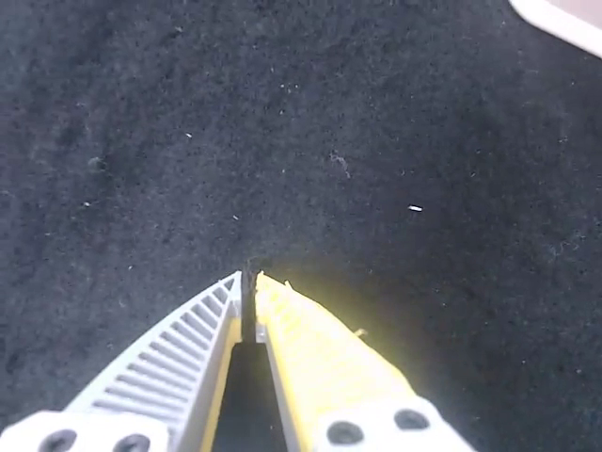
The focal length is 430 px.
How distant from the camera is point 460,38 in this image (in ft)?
0.47

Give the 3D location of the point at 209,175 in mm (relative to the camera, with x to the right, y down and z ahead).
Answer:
(-25, -14, 131)

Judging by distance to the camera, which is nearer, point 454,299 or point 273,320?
point 273,320

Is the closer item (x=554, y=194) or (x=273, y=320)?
(x=273, y=320)

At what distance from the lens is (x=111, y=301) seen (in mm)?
126

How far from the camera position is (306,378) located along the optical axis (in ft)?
0.28

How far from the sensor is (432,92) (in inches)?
5.62

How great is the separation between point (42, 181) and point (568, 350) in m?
0.18

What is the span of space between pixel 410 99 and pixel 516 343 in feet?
0.29

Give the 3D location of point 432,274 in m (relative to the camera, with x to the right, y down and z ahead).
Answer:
(0.046, 0.018, 0.140)

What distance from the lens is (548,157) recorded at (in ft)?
0.48

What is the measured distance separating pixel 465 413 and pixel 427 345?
2.6 cm

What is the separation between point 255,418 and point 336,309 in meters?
0.04

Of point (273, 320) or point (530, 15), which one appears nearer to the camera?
point (273, 320)

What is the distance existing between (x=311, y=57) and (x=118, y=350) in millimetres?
107

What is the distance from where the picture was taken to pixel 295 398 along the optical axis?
8.2 cm

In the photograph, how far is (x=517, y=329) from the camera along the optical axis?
5.66 inches

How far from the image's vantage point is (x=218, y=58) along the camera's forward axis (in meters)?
0.13

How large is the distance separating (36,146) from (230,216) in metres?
0.06

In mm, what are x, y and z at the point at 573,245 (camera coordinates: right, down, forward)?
(97, 8, 148)

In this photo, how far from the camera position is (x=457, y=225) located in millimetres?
142
